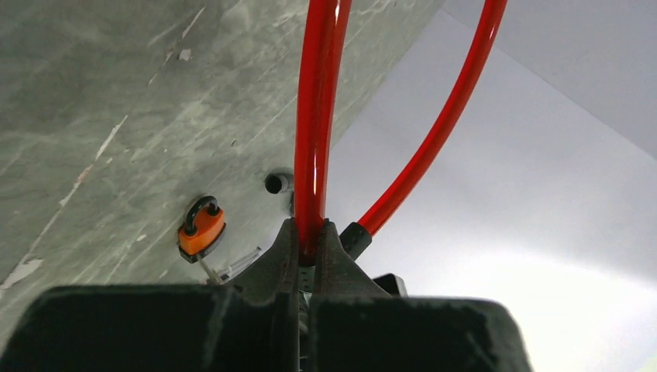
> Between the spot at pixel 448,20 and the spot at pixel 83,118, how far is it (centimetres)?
Around 83.0 cm.
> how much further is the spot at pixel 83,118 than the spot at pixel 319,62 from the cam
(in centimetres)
Around 2.4 cm.
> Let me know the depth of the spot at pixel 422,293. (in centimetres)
Around 76.9 cm.
